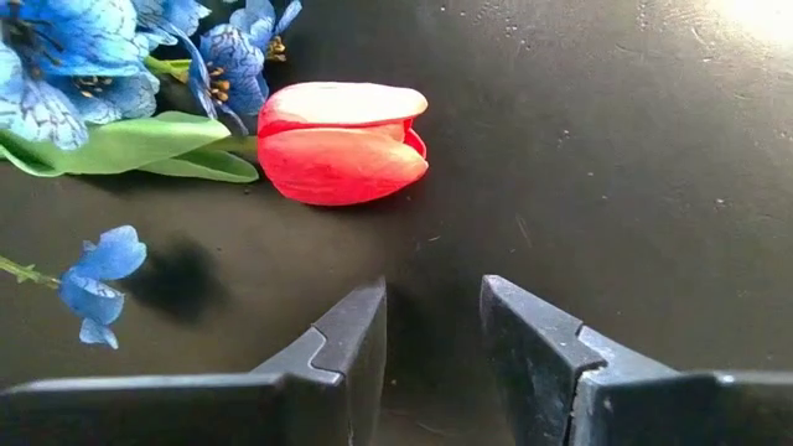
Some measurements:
Starting from the centre of the picture, which direction leads away from the leaf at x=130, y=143, left or right?
=> right
For 'the gripper does not have the leaf on its ___ side' to be accurate in the camera view, which word goes in the blank, right or left?
=> right
